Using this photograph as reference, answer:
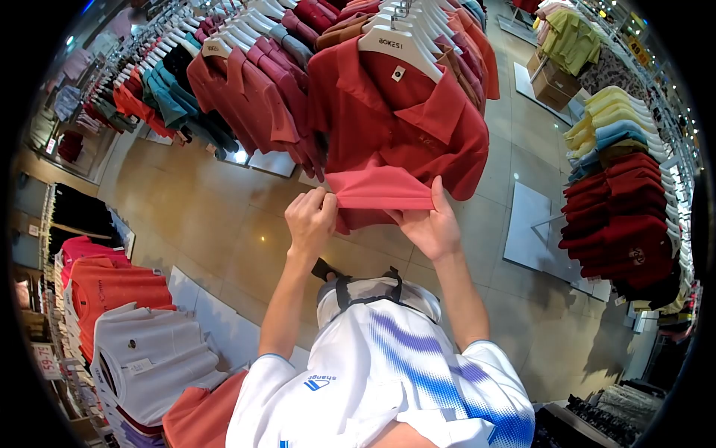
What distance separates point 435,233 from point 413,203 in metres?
0.056

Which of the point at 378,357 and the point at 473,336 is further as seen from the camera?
the point at 473,336

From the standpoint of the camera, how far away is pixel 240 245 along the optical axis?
158.4 centimetres

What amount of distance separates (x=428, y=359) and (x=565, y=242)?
1134 millimetres

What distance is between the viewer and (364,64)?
1.107ft

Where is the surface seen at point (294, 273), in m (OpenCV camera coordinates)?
(-0.113, 0.075, 0.365)

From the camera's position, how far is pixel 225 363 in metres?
1.230

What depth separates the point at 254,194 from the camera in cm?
169.3

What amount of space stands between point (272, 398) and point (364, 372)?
0.424ft

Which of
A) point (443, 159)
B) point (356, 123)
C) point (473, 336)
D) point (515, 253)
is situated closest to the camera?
point (473, 336)

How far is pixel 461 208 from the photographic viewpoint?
1.569 metres

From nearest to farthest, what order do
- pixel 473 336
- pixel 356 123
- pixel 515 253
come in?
1. pixel 473 336
2. pixel 356 123
3. pixel 515 253

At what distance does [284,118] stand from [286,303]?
1.225 ft

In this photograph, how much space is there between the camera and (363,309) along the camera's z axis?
0.430 m

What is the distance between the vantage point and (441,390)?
0.697 feet

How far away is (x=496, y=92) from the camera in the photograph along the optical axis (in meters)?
0.484

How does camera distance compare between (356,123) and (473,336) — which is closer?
(473,336)

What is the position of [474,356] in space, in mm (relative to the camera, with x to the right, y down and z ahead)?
(184, 211, 302)

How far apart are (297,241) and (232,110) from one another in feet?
1.848

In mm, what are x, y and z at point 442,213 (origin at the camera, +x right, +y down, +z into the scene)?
(114, -21, 311)

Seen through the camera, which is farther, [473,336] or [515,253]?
[515,253]

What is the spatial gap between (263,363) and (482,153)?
496mm

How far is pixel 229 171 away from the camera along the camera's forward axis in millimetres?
1769
